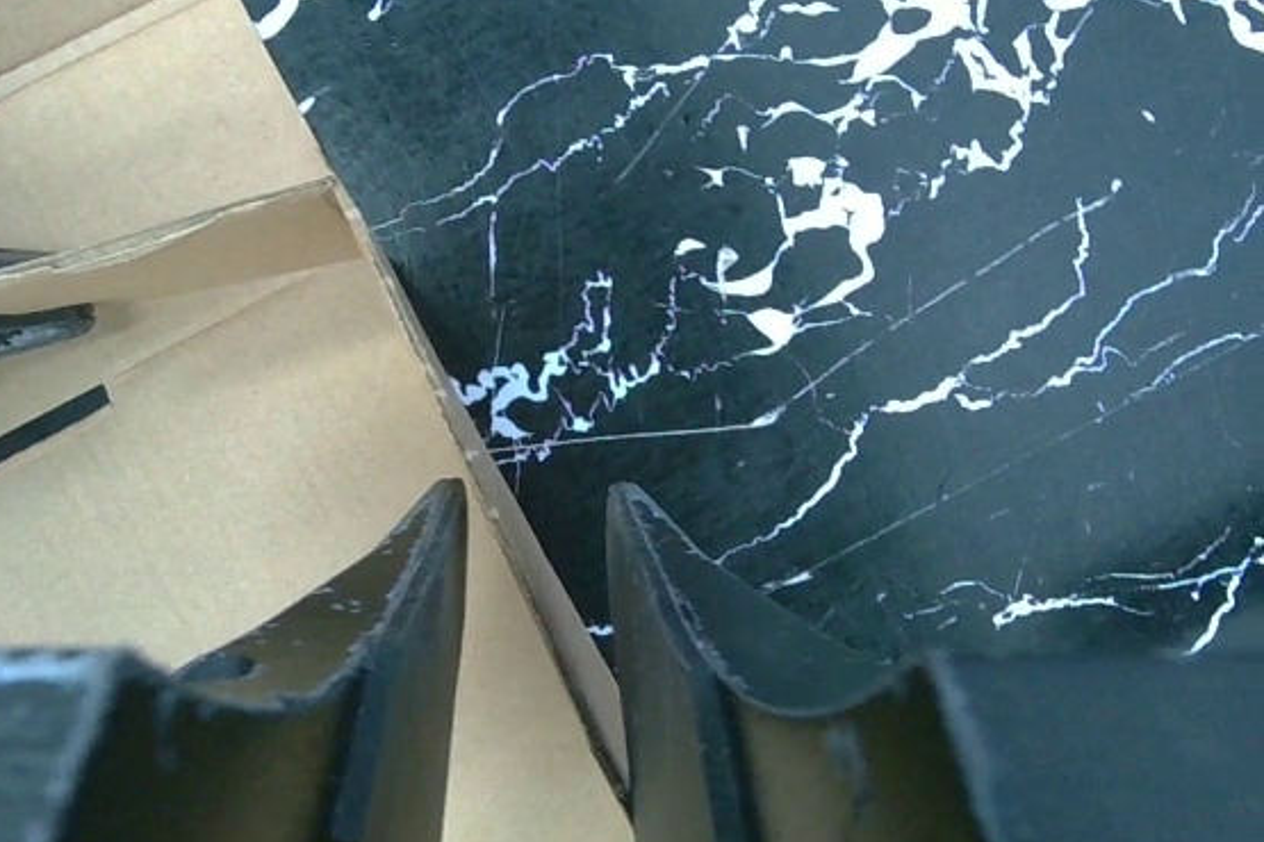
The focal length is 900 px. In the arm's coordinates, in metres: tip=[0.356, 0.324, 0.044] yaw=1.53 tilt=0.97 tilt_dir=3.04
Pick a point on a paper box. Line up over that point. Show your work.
Paper box: at (217, 513)
Where the gripper would land: (523, 496)
Offset right in the image ≈ -0.061 m
Offset up in the image ≈ -0.002 m
Image right, in the arm's axes = (cos(yaw), sin(yaw)) = (cos(1.53), sin(1.53)) = (0.041, 0.999)
Image up, in the arm's axes = (-sin(yaw), cos(yaw)) = (-0.999, 0.041)
Move = offset right × image right + offset up × image up = -0.061 × (0.041, 0.999) + (-0.002) × (-0.999, 0.041) = (-0.001, -0.061) m
New position = tip + move = (0.356, 0.324) + (-0.001, -0.061) = (0.355, 0.263) m
Length of the move = √((-0.001)² + (-0.061)²) = 0.061 m
Already lined up (within 0.02 m)? 0.061 ≥ 0.02, so no
